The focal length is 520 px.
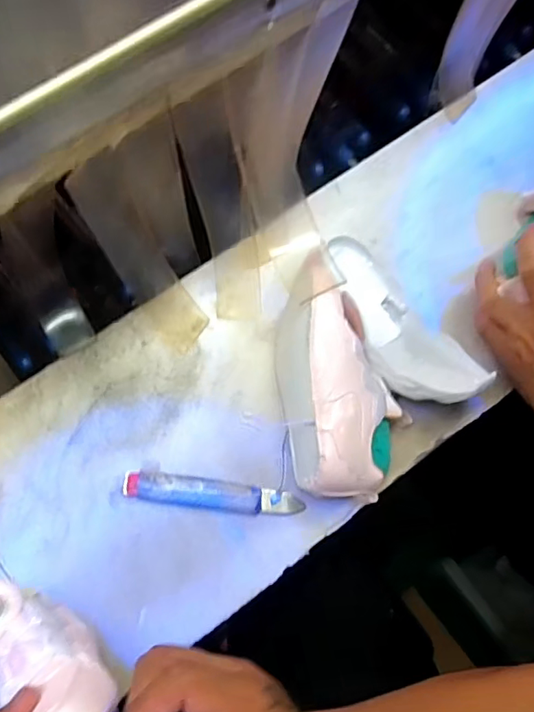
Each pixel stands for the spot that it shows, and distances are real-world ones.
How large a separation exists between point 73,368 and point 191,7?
0.295 metres

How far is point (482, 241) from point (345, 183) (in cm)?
15.9

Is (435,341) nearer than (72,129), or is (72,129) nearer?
(72,129)

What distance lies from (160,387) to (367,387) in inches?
7.71

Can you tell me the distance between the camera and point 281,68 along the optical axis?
18.29 inches

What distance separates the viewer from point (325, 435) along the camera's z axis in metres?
0.451

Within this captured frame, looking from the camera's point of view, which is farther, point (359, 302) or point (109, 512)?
point (359, 302)

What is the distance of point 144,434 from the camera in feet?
1.615

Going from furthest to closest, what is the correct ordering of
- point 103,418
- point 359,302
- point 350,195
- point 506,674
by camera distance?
point 350,195, point 359,302, point 103,418, point 506,674

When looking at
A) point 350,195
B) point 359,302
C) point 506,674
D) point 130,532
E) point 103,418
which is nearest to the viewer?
point 506,674

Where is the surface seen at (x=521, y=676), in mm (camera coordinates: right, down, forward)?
(175, 222, 347)

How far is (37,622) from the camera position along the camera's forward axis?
296 millimetres

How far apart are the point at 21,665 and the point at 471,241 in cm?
60.0

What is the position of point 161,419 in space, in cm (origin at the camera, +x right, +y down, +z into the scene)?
(-10.4, 6.5, 50.2)

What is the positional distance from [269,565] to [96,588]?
0.523ft

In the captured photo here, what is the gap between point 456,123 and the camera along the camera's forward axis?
701 mm

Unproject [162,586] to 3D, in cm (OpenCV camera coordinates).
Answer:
(-9.4, 20.8, 43.0)

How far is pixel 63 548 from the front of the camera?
0.432 m

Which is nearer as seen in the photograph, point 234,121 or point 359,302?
point 234,121

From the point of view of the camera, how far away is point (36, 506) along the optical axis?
445 millimetres

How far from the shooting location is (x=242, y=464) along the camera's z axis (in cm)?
49.2

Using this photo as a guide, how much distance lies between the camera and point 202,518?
461 millimetres

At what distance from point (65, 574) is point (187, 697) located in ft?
0.807
